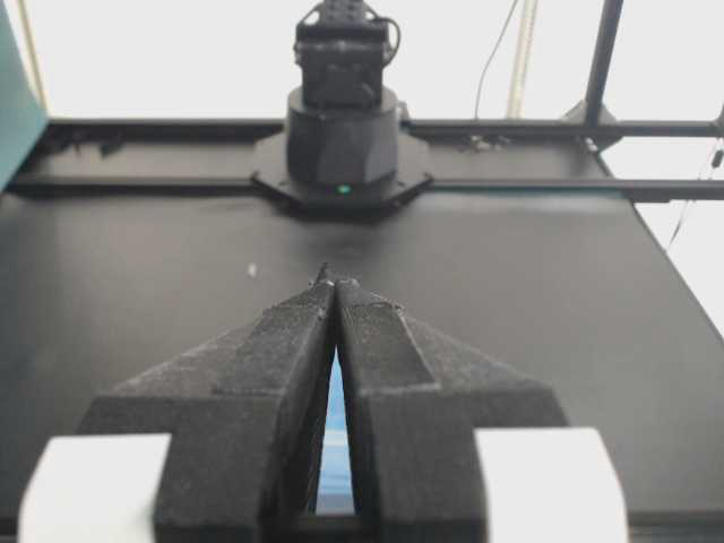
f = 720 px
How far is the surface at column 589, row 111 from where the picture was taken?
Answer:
Its depth is about 104.3 cm.
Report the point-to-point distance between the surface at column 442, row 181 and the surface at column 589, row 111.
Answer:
Straight line: 30.4 cm.
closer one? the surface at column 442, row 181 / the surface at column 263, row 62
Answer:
Looks like the surface at column 442, row 181.
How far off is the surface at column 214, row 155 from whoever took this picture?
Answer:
Somewhere near 97.9 cm.
